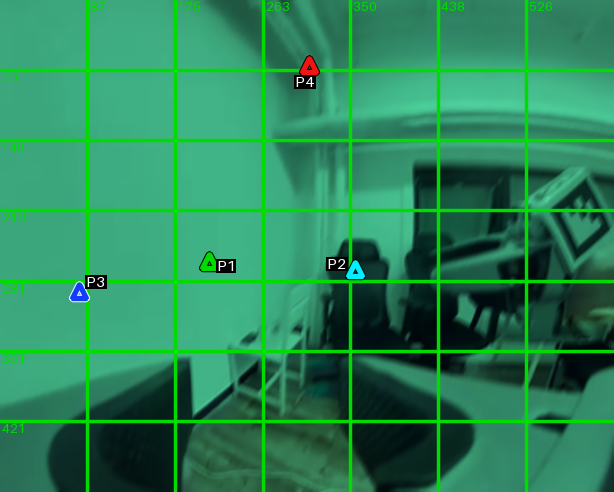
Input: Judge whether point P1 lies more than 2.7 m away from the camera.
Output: no
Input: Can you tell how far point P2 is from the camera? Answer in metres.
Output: Its depth is about 2.03 m.
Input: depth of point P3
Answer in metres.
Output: 0.63 m.
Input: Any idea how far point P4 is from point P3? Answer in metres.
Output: roughly 2.50 m
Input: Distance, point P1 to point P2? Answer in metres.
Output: Roughly 1.22 m in a straight line.
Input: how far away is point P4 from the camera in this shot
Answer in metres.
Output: Approximately 1.98 m.
